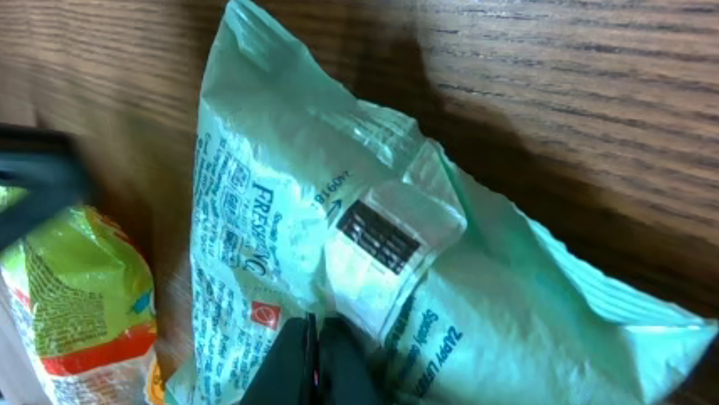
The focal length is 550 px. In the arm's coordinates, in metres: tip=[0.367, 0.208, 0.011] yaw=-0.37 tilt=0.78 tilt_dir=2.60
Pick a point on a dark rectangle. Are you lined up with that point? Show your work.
Dark rectangle: at (365, 227)
Where the gripper would land, going straight down: (402, 286)
Gap right in the picture ≈ 0.014 m, after correcting for the viewing angle (in raw pixels, the point is left of the landing spot)
Gap up in the picture ≈ 0.029 m
Picture right, in the arm's axes = (cos(yaw), sin(yaw)) = (cos(-0.37), sin(-0.37)) = (0.932, -0.362)
Picture up, in the arm's axes = (-sin(yaw), cos(yaw)) = (0.362, 0.932)
Move = gap right · picture right + gap up · picture up = 0.014 · (0.932, -0.362) + 0.029 · (0.362, 0.932) = (0.024, 0.022) m
Goal = tip + move = (0.367, 0.208) + (0.024, 0.022) = (0.391, 0.230) m
Distance to move = √(0.024² + 0.022²) = 0.033 m
Lined up (within 0.02 m)? 0.033 ≥ 0.02, so no
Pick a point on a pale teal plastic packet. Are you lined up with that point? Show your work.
Pale teal plastic packet: at (530, 355)
Where the gripper would land, going straight down: (402, 286)
Gap right in the picture ≈ 0.036 m
Gap up in the picture ≈ 0.019 m, after correcting for the viewing angle (in raw pixels, the point is below the landing spot)
Picture right, in the arm's axes = (cos(yaw), sin(yaw)) = (cos(-0.37), sin(-0.37)) = (0.932, -0.362)
Picture up, in the arm's axes = (-sin(yaw), cos(yaw)) = (0.362, 0.932)
Move = gap right · picture right + gap up · picture up = 0.036 · (0.932, -0.362) + 0.019 · (0.362, 0.932) = (0.040, 0.005) m
Goal = tip + move = (0.367, 0.208) + (0.040, 0.005) = (0.407, 0.213) m
Distance to move = √(0.040² + 0.005²) = 0.040 m
Lined up (within 0.02 m)? 0.040 ≥ 0.02, so no
